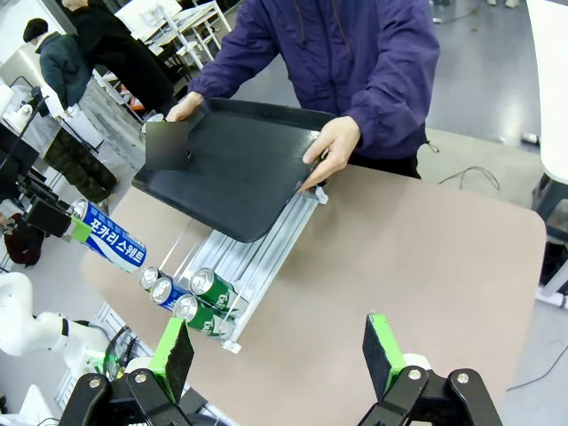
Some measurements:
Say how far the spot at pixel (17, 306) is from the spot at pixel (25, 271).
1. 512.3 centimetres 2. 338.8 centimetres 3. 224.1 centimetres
2
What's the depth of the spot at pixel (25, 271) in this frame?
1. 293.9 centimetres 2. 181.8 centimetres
1
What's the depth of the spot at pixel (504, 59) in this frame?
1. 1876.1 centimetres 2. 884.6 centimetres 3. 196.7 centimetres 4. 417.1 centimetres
3
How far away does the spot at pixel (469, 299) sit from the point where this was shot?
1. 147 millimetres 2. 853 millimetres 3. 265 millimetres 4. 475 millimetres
4
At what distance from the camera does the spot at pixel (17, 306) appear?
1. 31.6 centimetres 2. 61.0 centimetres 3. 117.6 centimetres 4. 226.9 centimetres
2
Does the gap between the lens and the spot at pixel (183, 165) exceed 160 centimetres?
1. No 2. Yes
1
